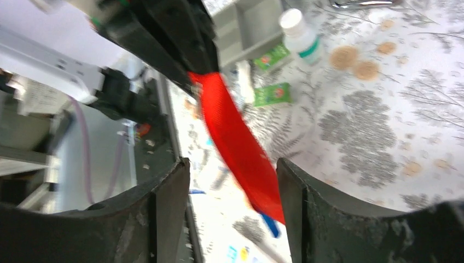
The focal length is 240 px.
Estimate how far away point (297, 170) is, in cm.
11.6
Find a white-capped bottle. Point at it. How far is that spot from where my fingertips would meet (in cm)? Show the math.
Where the fingertips would meet: at (232, 163), depth ≈ 14.9 cm
White-capped bottle: at (302, 42), depth ≈ 31.8 cm
Ahead = object depth − fingertip depth = 31.8 − 14.9 = 16.9 cm
Right of the fingertips ≈ 9.3 cm
Down from the fingertips ≈ -14.2 cm
Distance = √(ahead² + right² + down²) = √(16.9² + 9.3² + (-14.2)²) = 24.0 cm
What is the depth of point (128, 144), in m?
0.591
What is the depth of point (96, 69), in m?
0.442
